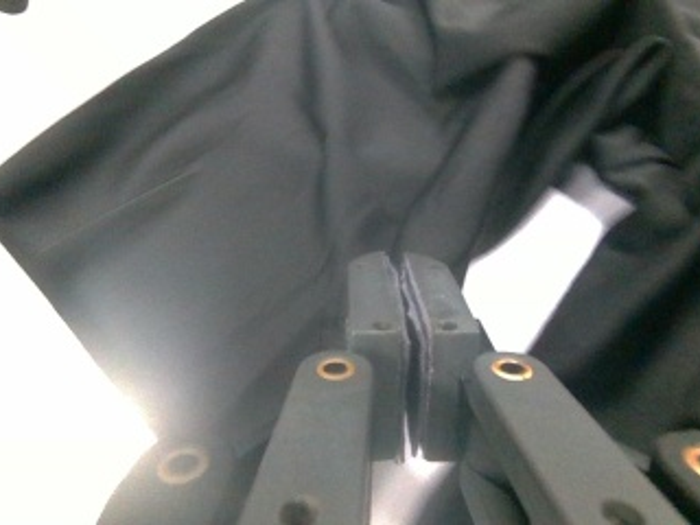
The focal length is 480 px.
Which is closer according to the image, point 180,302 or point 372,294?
point 372,294

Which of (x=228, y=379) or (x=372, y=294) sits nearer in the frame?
(x=372, y=294)

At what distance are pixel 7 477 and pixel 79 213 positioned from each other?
0.082 meters

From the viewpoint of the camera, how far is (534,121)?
0.501ft

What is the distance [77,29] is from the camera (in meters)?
0.228

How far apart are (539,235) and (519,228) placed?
1.0 centimetres

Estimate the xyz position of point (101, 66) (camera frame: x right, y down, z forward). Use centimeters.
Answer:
(-10.9, -8.6, 20.7)

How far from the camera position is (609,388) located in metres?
0.098

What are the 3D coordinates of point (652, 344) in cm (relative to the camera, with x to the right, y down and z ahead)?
(6.3, 1.7, 9.8)

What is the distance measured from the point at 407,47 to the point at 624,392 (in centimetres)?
14.4

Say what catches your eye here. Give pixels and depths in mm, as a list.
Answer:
- black cloth [250,197]: 154 mm

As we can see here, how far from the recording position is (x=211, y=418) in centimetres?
10.9

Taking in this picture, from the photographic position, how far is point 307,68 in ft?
0.613

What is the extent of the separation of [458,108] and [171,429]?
0.135 meters

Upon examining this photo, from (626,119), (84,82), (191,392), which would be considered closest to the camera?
(191,392)

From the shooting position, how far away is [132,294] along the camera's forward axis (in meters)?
0.136

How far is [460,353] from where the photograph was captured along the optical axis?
0.072 m

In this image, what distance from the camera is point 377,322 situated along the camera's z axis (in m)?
0.076
